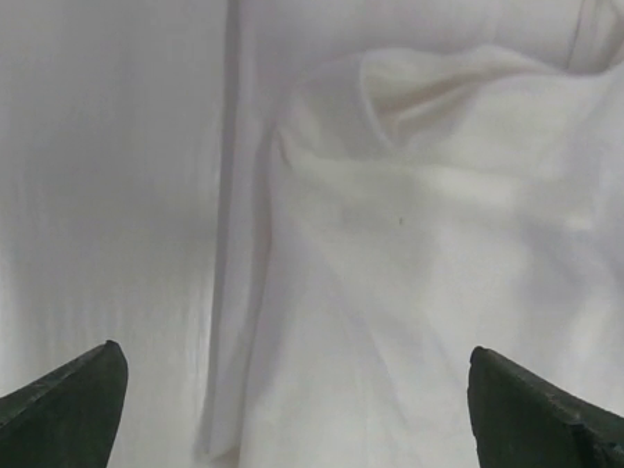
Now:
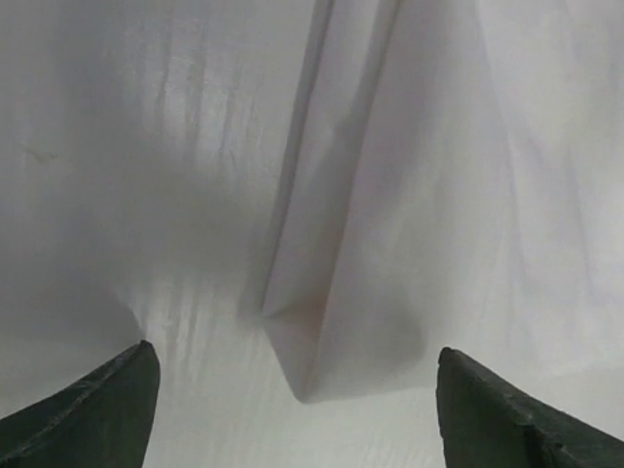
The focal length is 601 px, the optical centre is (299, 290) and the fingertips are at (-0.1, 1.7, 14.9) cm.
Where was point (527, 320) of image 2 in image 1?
[414, 448]
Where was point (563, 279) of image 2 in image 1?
[445, 417]
